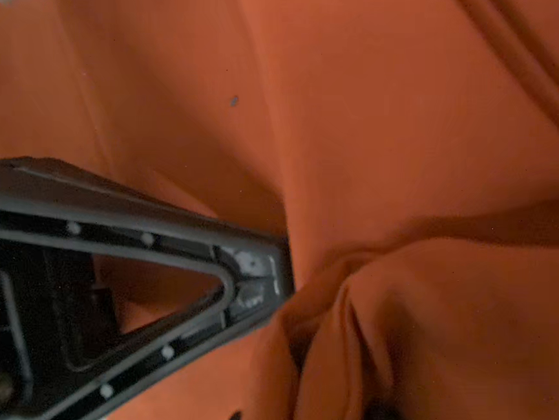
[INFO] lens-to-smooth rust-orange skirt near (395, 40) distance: 0.073m
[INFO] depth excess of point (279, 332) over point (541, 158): 0.026m
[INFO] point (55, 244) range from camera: 0.099m
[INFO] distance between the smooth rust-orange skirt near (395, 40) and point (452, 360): 0.054m
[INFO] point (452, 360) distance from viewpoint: 0.077m
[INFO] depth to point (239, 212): 0.109m
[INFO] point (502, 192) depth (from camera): 0.069m
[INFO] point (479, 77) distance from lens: 0.066m
